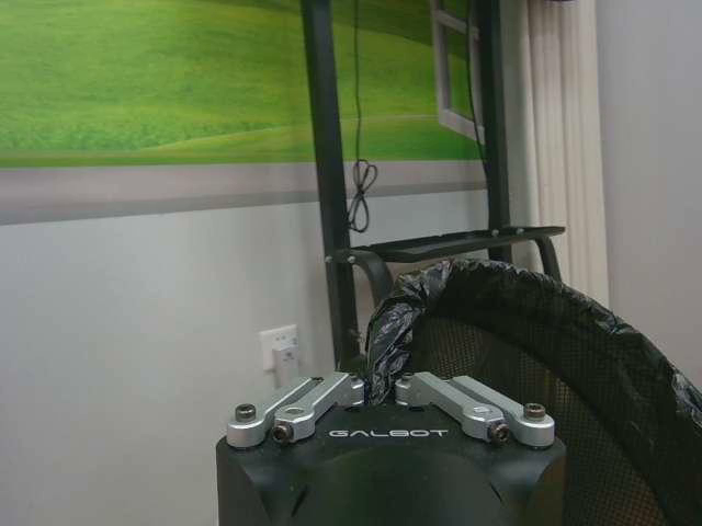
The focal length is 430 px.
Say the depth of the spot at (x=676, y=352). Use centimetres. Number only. 125.8
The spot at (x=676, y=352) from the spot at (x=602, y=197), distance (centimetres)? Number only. 50.4
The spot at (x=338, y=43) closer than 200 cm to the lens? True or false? true
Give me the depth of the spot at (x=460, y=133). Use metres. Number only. 1.170
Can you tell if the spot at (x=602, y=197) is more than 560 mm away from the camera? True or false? true
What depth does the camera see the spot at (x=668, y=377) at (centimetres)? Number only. 24.4
